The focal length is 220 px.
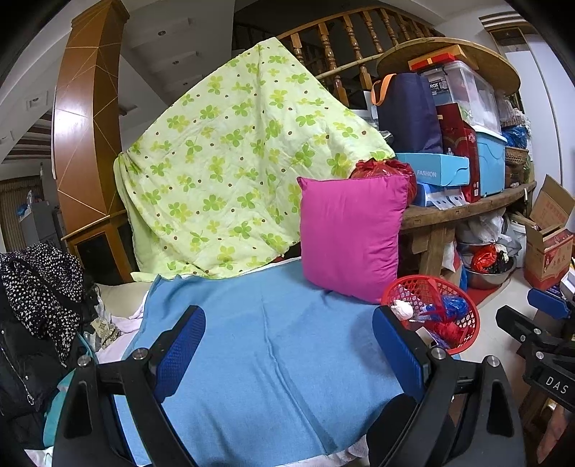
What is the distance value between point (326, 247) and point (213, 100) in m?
1.10

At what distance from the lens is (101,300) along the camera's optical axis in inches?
30.45

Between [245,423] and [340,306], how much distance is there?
43.5cm

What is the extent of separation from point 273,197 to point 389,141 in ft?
2.07

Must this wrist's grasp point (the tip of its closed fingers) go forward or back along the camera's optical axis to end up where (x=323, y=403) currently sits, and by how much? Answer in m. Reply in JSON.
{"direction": "forward", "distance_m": 0.232}

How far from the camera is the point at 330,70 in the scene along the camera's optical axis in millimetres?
1146

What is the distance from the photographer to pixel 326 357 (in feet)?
1.56

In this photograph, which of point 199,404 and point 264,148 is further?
point 264,148

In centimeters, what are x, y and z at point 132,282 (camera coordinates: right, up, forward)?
(-87.0, -19.8, 100.6)

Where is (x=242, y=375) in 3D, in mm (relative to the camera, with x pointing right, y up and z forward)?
(-106, -309, 458)

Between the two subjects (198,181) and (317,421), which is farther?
(198,181)

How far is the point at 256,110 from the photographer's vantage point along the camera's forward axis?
3.595 ft

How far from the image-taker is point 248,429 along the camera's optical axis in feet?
1.06

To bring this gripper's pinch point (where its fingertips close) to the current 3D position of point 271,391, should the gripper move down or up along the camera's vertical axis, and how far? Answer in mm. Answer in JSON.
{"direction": "down", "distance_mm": 278}

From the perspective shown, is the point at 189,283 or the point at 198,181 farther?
the point at 198,181

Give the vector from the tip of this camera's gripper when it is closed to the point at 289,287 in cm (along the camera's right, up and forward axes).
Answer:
(1.1, -11.7, 68.9)

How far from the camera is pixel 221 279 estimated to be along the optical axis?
97.8 centimetres

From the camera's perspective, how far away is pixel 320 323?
594mm

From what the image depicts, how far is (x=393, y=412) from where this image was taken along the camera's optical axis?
0.907 ft

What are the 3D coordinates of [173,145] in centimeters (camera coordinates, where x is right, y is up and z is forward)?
(-66.0, 59.1, 106.0)

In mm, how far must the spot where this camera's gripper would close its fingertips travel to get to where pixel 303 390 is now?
383

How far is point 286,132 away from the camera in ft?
2.95

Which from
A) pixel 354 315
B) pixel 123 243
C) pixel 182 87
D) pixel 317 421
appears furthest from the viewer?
pixel 182 87

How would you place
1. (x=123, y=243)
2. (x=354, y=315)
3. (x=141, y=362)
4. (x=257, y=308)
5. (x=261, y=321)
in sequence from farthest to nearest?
1. (x=123, y=243)
2. (x=257, y=308)
3. (x=261, y=321)
4. (x=354, y=315)
5. (x=141, y=362)

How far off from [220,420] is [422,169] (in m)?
0.94

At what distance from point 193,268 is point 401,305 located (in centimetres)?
96.9

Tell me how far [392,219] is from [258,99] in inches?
40.72
